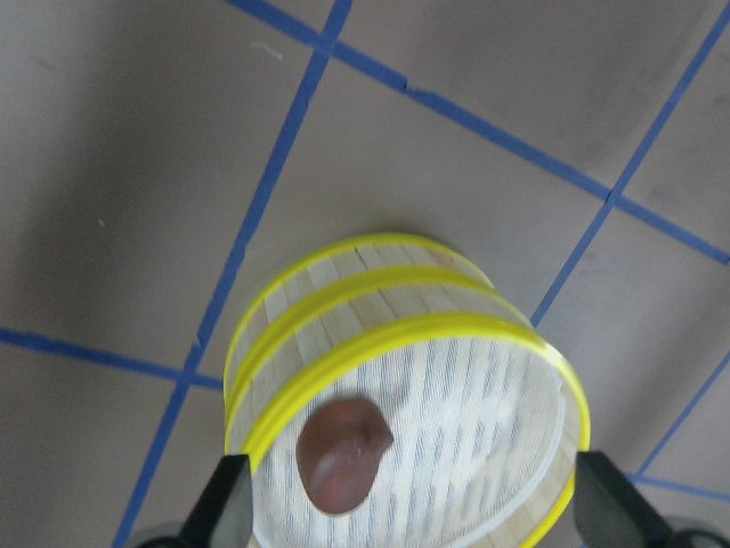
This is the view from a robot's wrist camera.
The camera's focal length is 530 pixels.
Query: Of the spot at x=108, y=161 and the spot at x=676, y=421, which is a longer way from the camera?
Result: The spot at x=676, y=421.
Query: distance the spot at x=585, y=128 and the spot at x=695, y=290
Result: 20.6 centimetres.
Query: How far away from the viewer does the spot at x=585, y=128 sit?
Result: 37.2 centimetres.
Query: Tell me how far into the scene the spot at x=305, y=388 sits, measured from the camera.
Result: 25.5 centimetres.
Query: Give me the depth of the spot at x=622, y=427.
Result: 52.5 centimetres.
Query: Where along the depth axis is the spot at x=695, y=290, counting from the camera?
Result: 47.0 centimetres.
